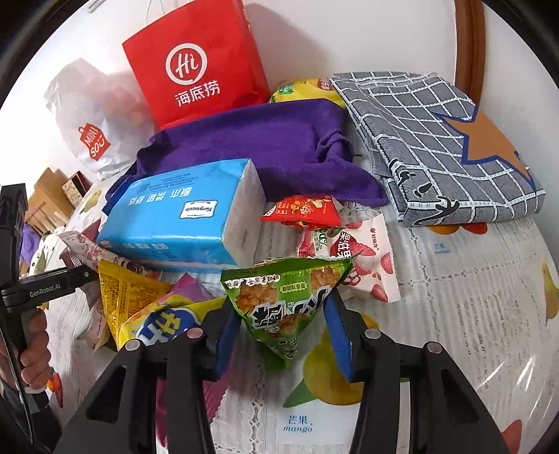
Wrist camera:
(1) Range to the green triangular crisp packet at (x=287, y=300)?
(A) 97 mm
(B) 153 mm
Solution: (A) 97 mm
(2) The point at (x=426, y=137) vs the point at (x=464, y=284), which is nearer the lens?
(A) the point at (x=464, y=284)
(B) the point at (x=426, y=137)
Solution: (A) the point at (x=464, y=284)
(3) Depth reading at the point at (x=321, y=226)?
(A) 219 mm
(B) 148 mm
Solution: (B) 148 mm
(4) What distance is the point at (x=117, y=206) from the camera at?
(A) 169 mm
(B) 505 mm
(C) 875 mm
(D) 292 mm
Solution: (A) 169 mm
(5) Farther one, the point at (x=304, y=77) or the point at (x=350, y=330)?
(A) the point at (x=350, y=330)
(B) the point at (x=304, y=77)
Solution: (B) the point at (x=304, y=77)
